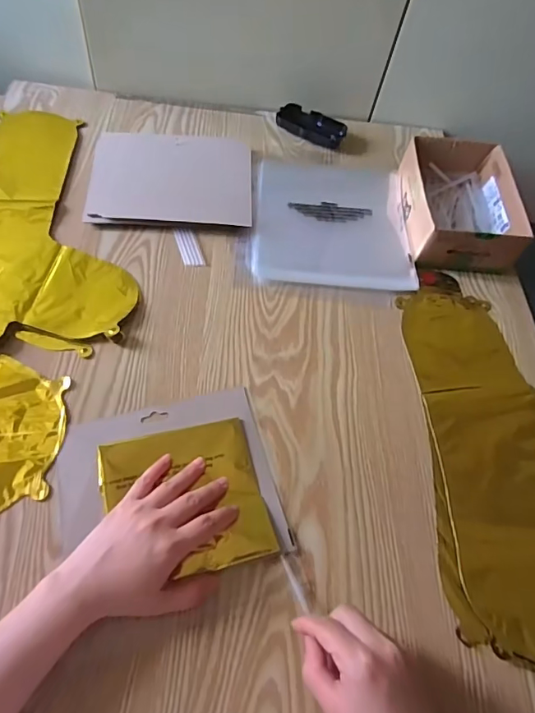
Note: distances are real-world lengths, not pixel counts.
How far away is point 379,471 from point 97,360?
31.5 cm

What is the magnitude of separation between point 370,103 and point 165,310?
1.708ft

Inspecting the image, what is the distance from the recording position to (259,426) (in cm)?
50.1

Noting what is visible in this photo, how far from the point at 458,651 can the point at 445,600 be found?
1.42 inches

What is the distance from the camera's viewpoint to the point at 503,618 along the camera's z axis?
451mm

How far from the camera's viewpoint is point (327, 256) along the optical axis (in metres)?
0.62

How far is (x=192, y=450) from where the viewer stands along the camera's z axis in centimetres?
47.5

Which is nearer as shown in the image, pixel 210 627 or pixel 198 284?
pixel 210 627

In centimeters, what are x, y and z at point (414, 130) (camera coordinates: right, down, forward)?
(24.8, -38.7, 79.1)

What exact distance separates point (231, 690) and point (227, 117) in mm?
747

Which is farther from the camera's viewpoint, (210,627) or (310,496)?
(310,496)

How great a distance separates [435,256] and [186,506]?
42.6cm

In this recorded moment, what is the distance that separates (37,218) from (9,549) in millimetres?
395

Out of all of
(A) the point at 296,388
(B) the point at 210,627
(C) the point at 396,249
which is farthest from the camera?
(C) the point at 396,249

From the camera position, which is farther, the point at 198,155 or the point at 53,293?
the point at 198,155

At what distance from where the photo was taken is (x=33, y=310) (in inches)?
20.62

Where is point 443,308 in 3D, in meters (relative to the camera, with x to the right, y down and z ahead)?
(0.213, -0.062, 0.596)

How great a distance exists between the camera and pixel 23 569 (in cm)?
41.4

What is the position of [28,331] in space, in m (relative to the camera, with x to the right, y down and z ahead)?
(-0.268, -0.029, 0.515)

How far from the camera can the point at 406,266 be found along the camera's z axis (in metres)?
0.62

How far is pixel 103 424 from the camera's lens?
477mm

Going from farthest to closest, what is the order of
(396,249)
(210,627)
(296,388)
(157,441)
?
(396,249)
(296,388)
(157,441)
(210,627)

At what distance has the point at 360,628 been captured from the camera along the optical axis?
14.83 inches
